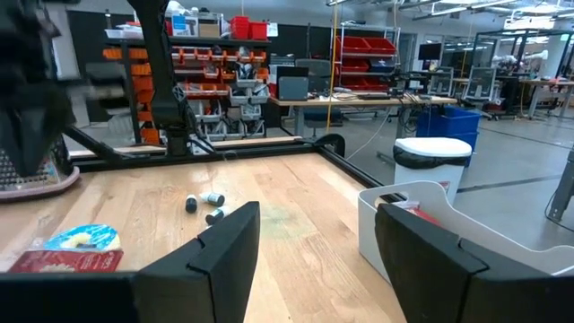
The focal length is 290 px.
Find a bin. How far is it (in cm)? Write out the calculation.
Pixel: (431, 158)
Edges: (393, 149), (461, 174)
Span in the image = √((461 - 393)² + (174 - 149)²) = 72 px
True span ≈ 42.2 cm
Distance = focal length × true span / span in the image = 290 × 42.2 / 72 = 170.0 cm
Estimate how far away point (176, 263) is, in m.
0.062
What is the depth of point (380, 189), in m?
0.392
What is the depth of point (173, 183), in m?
0.588
